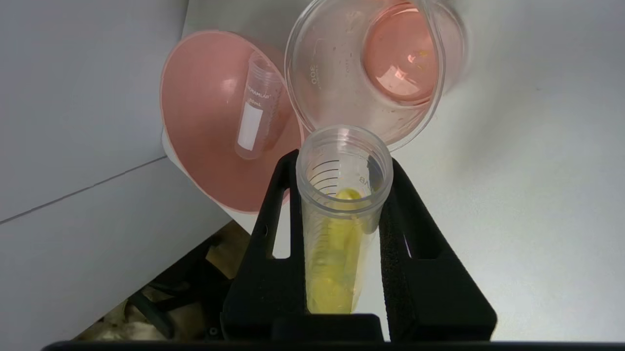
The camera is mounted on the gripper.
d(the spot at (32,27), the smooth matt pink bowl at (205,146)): 15.1 cm
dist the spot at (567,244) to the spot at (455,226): 7.6 cm
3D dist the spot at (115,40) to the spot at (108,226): 28.4 cm
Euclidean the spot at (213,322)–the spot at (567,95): 106.9 cm
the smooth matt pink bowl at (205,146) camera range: 31.1 cm
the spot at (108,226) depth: 45.0 cm
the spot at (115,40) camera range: 28.0 cm
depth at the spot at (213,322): 100.0 cm
